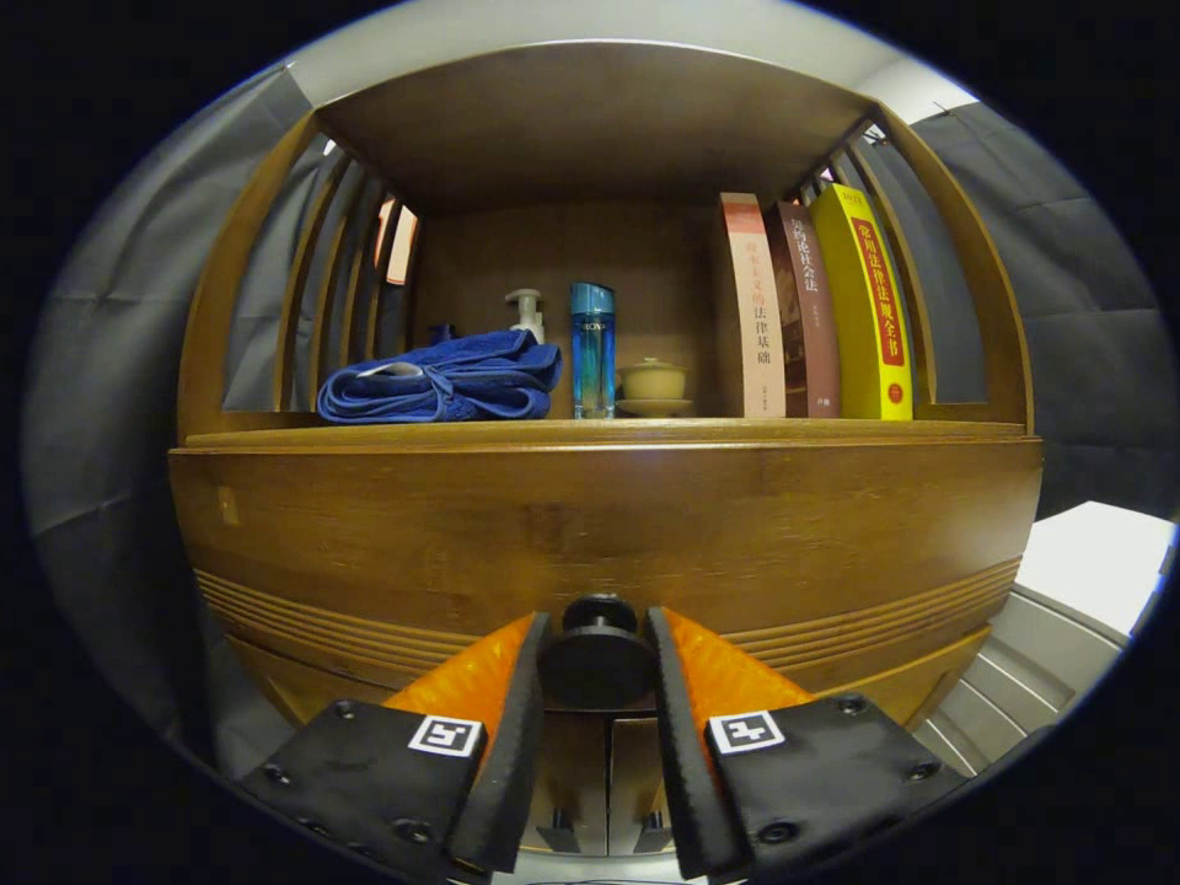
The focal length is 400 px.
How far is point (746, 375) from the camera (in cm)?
35.1
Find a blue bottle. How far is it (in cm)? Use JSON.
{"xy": [591, 299], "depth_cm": 46.1}
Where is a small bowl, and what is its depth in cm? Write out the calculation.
Location: (652, 379)
Edge pixels: (623, 377), (684, 379)
Apparent span = √((684 − 623)² + (379 − 377)²) = 61 px
True span ≈ 7.2 cm
Distance from the camera = focal length × true span ÷ apparent span = 400 × 7.2 ÷ 61 = 47.2 cm
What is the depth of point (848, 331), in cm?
31.6
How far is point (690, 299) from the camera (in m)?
0.501
